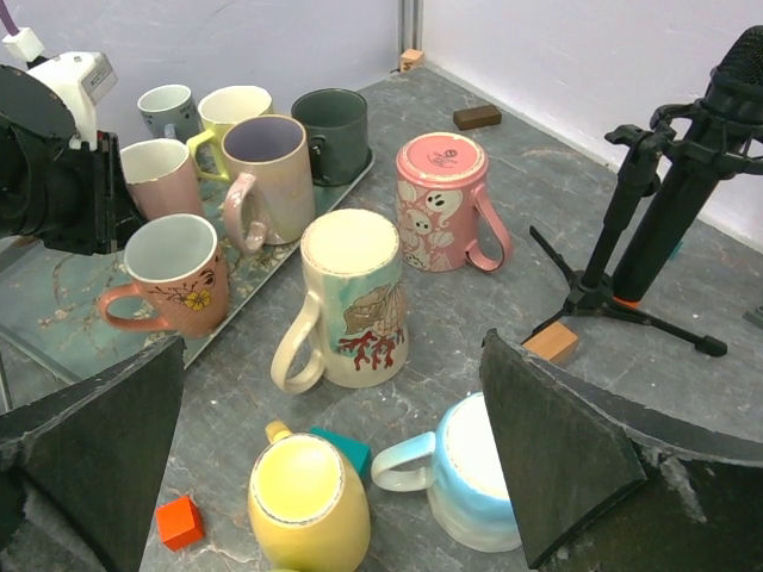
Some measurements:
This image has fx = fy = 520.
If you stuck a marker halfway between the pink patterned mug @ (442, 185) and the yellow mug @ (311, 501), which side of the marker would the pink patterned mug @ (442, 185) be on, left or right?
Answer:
right
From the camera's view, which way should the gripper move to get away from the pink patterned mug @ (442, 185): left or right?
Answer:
left
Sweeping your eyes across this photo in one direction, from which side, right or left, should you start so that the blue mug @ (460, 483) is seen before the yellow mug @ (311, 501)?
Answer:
right
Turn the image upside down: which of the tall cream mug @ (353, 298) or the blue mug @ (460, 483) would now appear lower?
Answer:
the tall cream mug
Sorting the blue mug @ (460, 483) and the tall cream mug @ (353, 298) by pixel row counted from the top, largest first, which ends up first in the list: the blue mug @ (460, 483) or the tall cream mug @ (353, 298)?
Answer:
the blue mug
